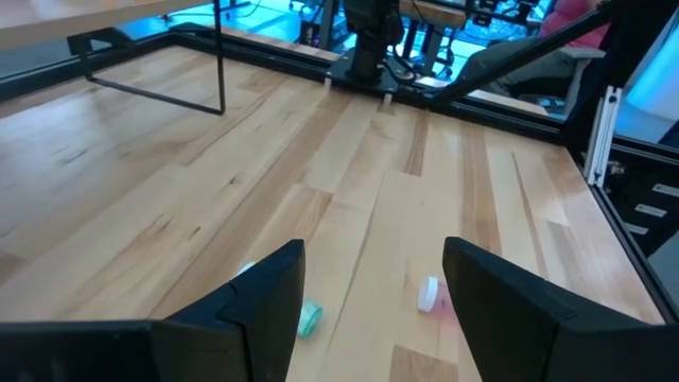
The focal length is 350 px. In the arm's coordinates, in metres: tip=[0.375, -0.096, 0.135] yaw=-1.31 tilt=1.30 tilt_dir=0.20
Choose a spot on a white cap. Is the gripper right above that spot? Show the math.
White cap: pixel (430, 285)
Going straight down, the gripper lands: below the image
Gap right in the image ≈ 0.079 m
Gap up in the image ≈ 0.092 m
Image right, in the arm's axes = (cos(yaw), sin(yaw)) = (cos(-1.31), sin(-1.31)) = (0.258, -0.966)
Image up, in the arm's axes = (-sin(yaw), cos(yaw)) = (0.966, 0.258)
Move = gap right * image right + gap up * image up = 0.079 * (0.258, -0.966) + 0.092 * (0.966, 0.258) = (0.109, -0.053) m
Goal = tip + move = (0.375, -0.096) + (0.109, -0.053) = (0.484, -0.149) m
Distance to move = sqrt(0.109^2 + (-0.053)^2) = 0.121 m
Lined up (within 0.02 m)? 0.121 >= 0.02, so no
